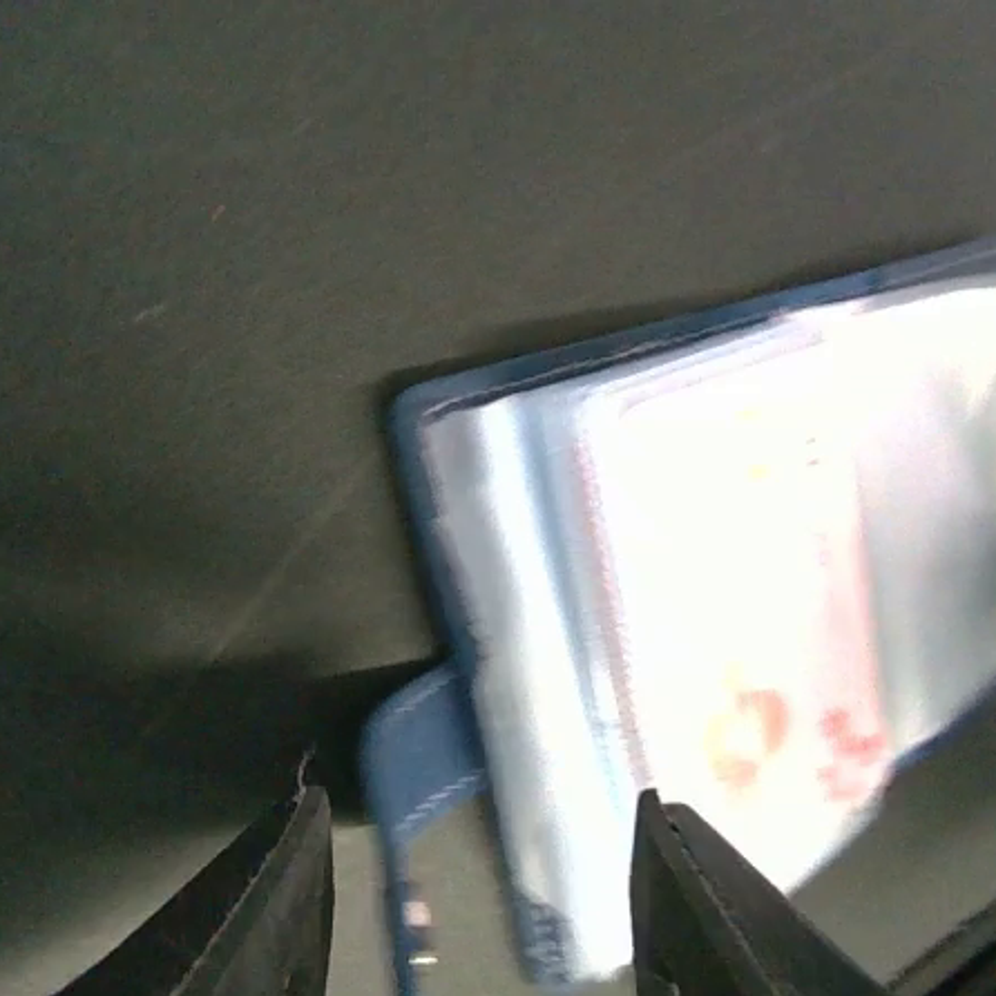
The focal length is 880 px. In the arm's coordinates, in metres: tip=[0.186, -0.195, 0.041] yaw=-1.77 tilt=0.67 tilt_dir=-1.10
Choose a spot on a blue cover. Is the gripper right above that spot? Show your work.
Blue cover: at (423, 764)
Spot straight below the gripper: (373, 774)
Gap right in the image: about 0.008 m
Gap up in the image: about 0.001 m
Image right, in the arm's axes = (cos(yaw), sin(yaw)) = (cos(-1.77), sin(-1.77)) = (-0.198, -0.980)
Image up, in the arm's axes = (-sin(yaw), cos(yaw)) = (0.980, -0.198)
Move = gap right * image right + gap up * image up = 0.008 * (-0.198, -0.980) + 0.001 * (0.980, -0.198) = (-0.001, -0.008) m
Target = tip + move = (0.186, -0.195) + (-0.001, -0.008) = (0.185, -0.203) m
Distance to move = sqrt((-0.001)^2 + (-0.008)^2) = 0.008 m
Lined up (within 0.02 m)? 0.008 < 0.02, so yes
